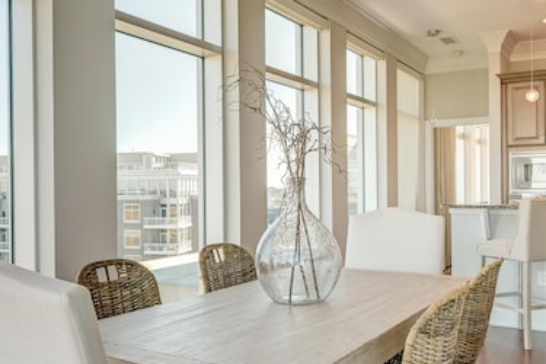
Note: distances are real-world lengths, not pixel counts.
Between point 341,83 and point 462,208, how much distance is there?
159cm

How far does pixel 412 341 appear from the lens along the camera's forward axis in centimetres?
135

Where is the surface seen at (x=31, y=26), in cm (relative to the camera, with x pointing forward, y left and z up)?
(267, 112, 72)

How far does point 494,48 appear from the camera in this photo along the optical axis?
654 centimetres

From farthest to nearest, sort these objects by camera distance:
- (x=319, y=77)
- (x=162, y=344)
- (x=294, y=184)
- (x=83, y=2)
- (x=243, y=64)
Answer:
1. (x=319, y=77)
2. (x=243, y=64)
3. (x=83, y=2)
4. (x=294, y=184)
5. (x=162, y=344)

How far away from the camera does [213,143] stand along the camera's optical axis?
3914mm

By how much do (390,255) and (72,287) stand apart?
7.10 ft

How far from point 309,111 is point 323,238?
327 cm

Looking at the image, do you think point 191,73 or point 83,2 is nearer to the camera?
point 83,2

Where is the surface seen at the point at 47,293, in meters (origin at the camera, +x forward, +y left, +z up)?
(0.99, 0.39, -0.19)

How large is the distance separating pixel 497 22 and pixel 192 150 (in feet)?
13.0

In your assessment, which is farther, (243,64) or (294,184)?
(243,64)

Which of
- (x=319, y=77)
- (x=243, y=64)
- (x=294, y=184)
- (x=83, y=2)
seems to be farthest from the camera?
(x=319, y=77)

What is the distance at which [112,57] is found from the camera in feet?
9.77

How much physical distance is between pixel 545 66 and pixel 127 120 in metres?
5.57

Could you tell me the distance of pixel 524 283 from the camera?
396 centimetres

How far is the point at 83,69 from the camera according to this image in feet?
9.24

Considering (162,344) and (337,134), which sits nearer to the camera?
(162,344)

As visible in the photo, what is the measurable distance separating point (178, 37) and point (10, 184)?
54.5 inches

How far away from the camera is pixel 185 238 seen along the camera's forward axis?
3.74 metres

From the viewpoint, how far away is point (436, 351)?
4.50 ft

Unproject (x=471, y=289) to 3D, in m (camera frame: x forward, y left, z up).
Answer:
(1.51, -0.52, -0.28)

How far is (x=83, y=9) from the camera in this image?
2.83 metres
